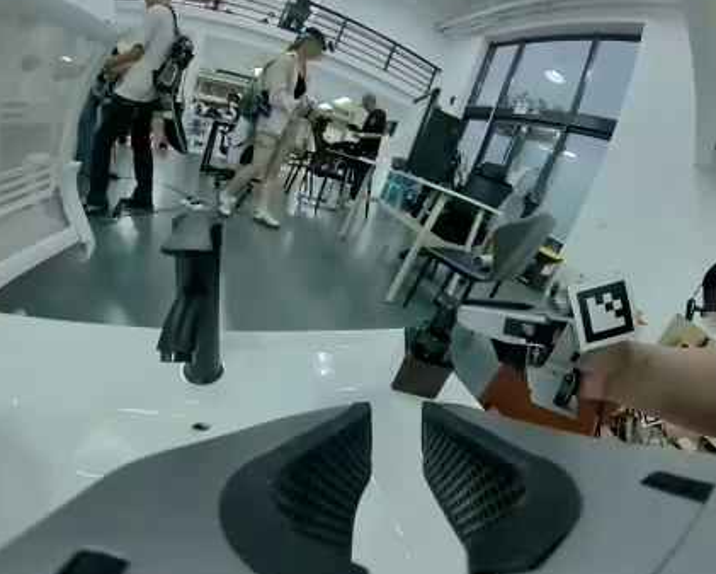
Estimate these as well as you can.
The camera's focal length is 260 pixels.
So how far away from us is the bottle @ (427,355) in this picture?
roughly 0.33 m
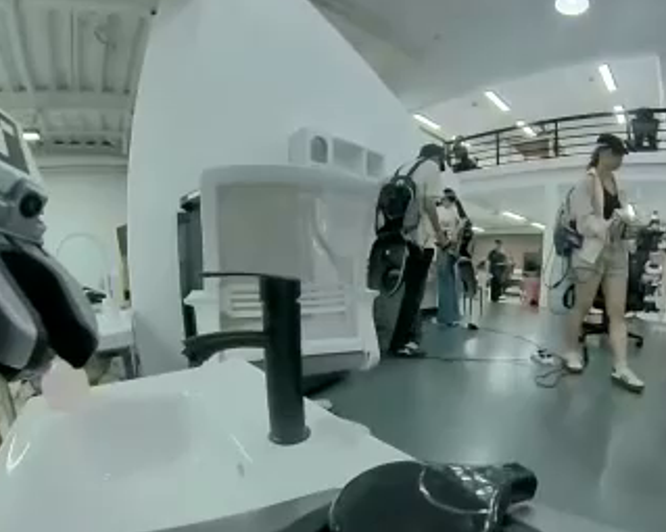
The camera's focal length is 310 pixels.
So how far away from us is the spot at (619,516) in this picture?
roughly 0.47 m
